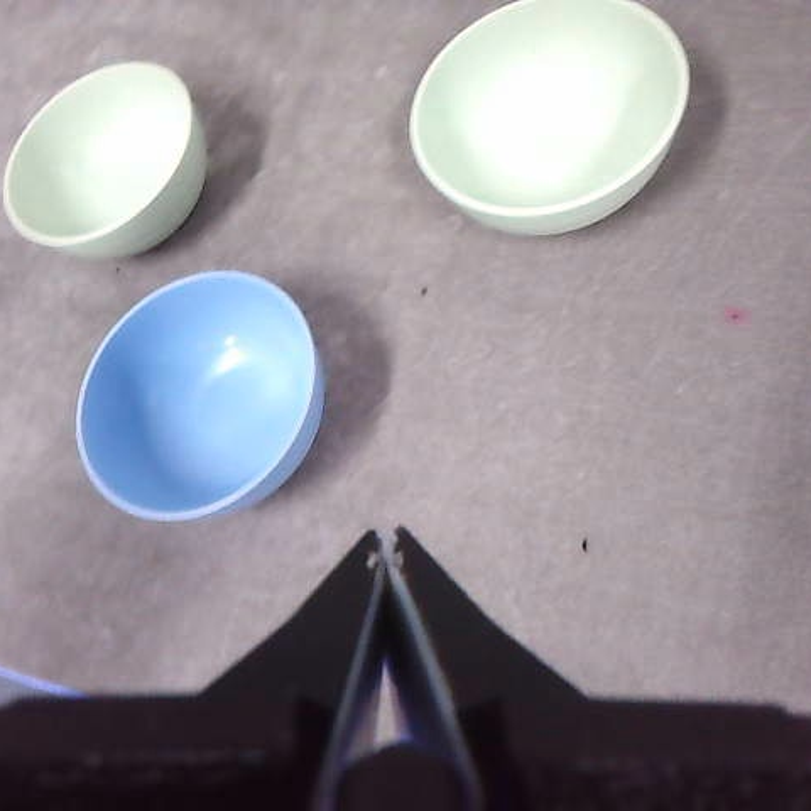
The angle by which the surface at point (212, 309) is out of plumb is 23°.
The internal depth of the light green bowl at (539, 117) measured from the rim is 5.3cm.
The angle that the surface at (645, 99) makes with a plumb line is 29°.
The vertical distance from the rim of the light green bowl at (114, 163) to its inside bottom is 4.8cm.
